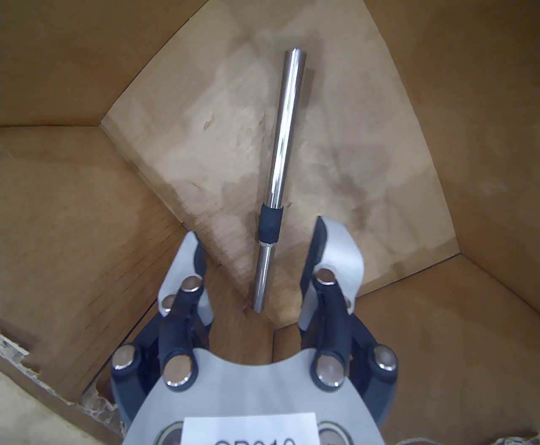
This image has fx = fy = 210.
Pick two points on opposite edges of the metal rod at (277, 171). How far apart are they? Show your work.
Real size ≈ 22.6 cm
Opposite edges: (256, 311), (297, 48)
Size in pixels = √((297 - 256)² + (311 - 48)²) = 266 px
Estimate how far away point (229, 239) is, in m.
0.210
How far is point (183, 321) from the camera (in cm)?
7.1
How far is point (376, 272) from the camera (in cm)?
21.2
